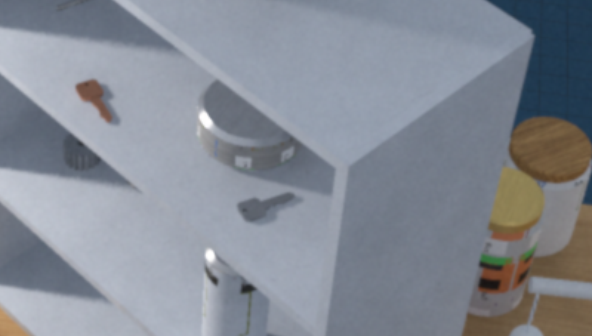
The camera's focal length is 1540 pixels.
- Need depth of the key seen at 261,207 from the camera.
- 1.17 meters.
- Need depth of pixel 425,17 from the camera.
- 1.07 meters.
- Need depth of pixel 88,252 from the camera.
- 1.35 meters.
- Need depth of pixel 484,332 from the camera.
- 1.56 meters.
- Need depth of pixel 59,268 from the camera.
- 1.56 meters.
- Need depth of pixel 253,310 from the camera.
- 1.22 meters.
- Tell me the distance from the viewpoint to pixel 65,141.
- 1.42 meters.
